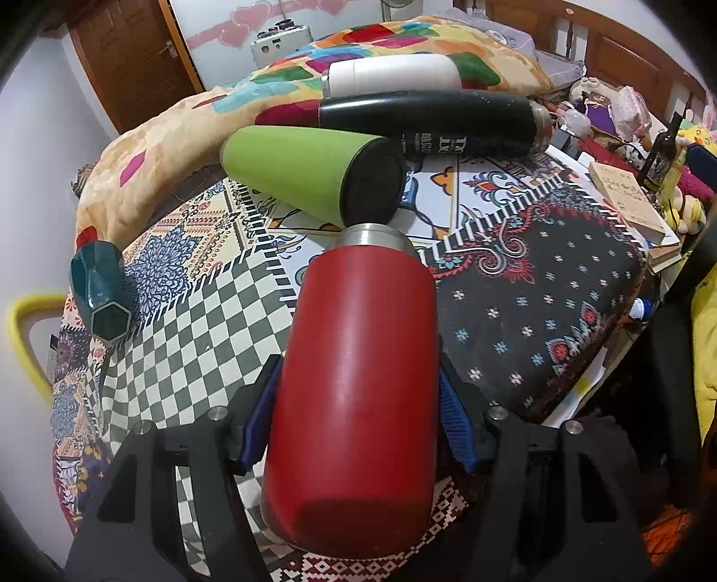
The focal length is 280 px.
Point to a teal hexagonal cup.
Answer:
(101,291)

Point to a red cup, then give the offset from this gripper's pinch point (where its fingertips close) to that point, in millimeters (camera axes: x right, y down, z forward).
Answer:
[359, 381], offset (0, -8, -54)

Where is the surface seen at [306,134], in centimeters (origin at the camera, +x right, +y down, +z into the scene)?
(-3.6, -10.4, 16.4)

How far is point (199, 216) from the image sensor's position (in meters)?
0.248

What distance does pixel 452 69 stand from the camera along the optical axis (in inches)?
7.73

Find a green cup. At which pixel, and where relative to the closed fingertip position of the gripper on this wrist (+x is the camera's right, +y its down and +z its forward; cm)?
(309, 175), offset (-2.9, -10.2, 2.1)

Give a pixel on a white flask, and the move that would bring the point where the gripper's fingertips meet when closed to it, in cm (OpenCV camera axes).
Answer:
(395, 74), offset (3.4, -23.8, 7.1)

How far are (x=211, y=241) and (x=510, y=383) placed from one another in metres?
0.249

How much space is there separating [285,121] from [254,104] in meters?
0.076

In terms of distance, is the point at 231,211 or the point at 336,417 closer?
the point at 336,417

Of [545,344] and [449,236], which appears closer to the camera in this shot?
[545,344]

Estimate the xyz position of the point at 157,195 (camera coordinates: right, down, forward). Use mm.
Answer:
(-366, -168, 379)

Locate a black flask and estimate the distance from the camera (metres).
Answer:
(435, 119), 0.182 metres

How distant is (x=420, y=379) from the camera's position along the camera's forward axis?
8.3 cm

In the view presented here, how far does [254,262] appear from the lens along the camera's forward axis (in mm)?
193

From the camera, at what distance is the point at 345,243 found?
10.8 centimetres

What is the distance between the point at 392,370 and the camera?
8.0 cm

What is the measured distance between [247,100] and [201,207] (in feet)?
1.039

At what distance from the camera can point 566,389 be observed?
11.2 cm

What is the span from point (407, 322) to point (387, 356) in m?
0.014

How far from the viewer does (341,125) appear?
0.632 feet
